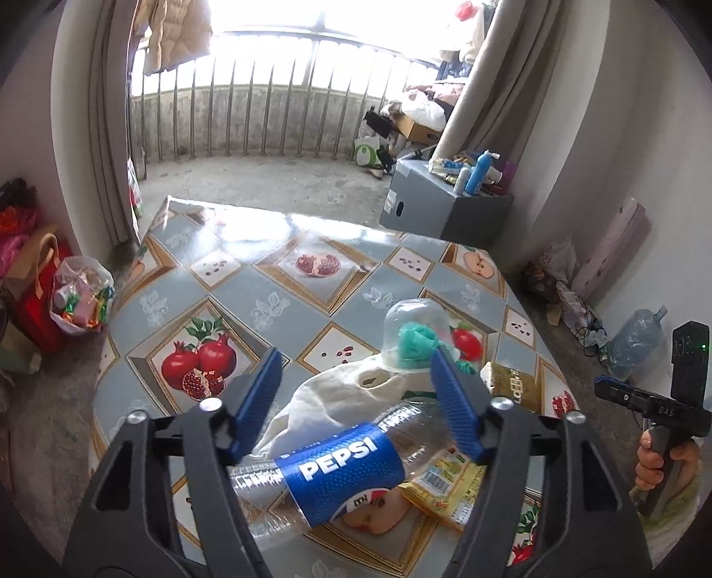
[request] Looking at this photo, is the spot at (x=452, y=286) farther from the camera than the spot at (x=262, y=334)?
(1) Yes
(2) No
[reply] 1
[request] Please verify whether the lens is less than 1000 millimeters from the spot at (x=269, y=196).
(1) Yes
(2) No
[reply] 2
[request] Tell which is farther away: the spot at (x=333, y=283) or the spot at (x=518, y=97).
(1) the spot at (x=333, y=283)
(2) the spot at (x=518, y=97)
[reply] 2
[request] The spot at (x=452, y=286) to the spot at (x=269, y=196), how far?
(1) 1347 millimeters
(2) 662 millimeters
(3) 2741 millimeters
[reply] 1
[request] How far into the scene is the spot at (x=167, y=180), counting from the camera?
(1) 5392 millimeters
(2) 1435 millimeters
(3) 10449 millimeters
(4) 2782 millimeters
[reply] 2
